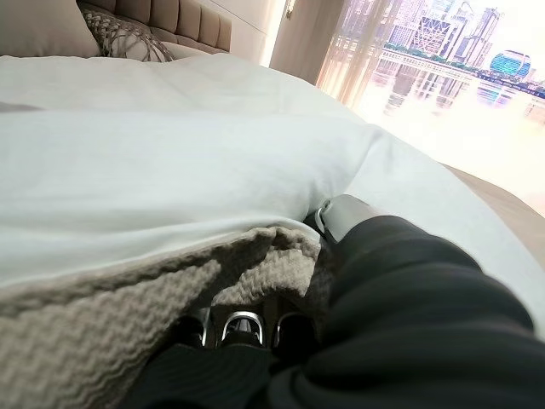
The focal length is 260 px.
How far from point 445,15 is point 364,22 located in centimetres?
60.2

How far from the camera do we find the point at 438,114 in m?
2.353

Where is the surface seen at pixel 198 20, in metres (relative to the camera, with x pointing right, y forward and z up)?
(-0.445, 1.643, 1.148)

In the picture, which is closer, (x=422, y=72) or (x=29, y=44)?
(x=29, y=44)

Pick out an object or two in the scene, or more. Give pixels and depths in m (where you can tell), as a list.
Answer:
- beige knitted blanket (103, 308)
- padded headboard (183, 20): 1.547 m

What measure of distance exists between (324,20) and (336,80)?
0.505m

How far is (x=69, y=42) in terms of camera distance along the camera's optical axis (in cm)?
84.6

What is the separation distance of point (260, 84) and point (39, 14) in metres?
0.799

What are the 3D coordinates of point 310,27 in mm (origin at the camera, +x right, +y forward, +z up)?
(363, 2435, 1640)

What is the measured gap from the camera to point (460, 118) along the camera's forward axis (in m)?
2.295

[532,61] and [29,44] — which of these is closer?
[29,44]

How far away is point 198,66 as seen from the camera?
57.8 cm

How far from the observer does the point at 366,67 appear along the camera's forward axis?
2.418 m

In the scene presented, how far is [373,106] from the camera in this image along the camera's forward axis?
2.557m

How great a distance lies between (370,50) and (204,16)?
147.2cm

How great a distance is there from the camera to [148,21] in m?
1.367

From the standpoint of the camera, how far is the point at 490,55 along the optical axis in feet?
6.589
